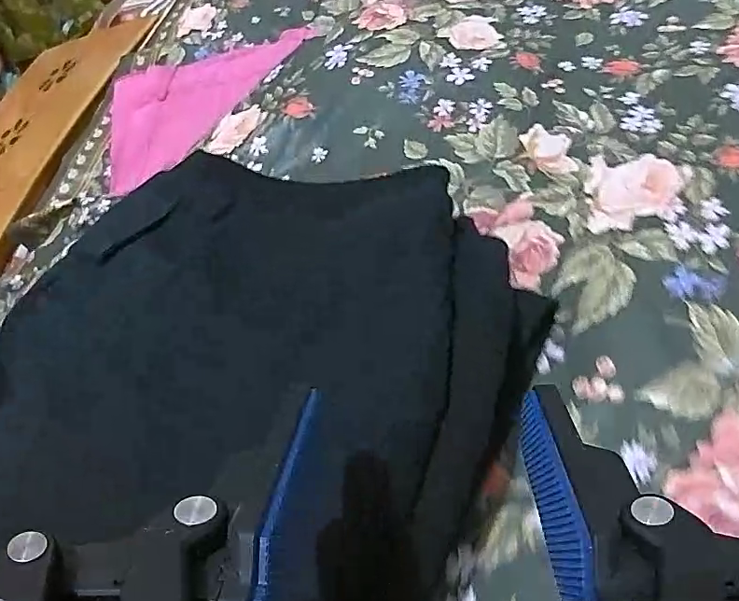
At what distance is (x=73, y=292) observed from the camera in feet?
0.794

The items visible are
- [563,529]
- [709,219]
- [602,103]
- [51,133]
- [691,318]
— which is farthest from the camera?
[51,133]

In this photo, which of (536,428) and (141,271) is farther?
(141,271)

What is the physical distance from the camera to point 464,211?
11.27 inches

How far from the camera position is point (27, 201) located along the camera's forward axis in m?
0.616

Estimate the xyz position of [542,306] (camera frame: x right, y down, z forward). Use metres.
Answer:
(0.070, 0.003, 0.227)

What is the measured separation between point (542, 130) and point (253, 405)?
21.6 centimetres

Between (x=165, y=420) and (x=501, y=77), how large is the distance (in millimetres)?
267

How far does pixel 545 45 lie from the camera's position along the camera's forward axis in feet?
1.144

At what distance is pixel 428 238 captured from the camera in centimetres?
21.9

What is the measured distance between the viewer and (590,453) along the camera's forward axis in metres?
0.091

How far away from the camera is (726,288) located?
0.640ft

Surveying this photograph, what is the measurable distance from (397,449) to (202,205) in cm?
16.2

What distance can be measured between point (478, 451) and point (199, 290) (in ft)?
0.421

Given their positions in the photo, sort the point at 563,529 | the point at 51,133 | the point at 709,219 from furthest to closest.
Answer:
the point at 51,133, the point at 709,219, the point at 563,529

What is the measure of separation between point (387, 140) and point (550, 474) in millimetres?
263

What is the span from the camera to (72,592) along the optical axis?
6.9 cm

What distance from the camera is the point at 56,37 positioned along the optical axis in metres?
1.437

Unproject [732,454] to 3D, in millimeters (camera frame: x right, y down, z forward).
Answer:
(117, 53, 158)

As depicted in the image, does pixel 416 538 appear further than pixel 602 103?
No

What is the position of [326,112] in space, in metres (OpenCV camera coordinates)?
(-0.028, -0.115, 0.341)

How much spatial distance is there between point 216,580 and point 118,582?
1.6 cm

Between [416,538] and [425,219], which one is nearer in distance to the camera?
[416,538]
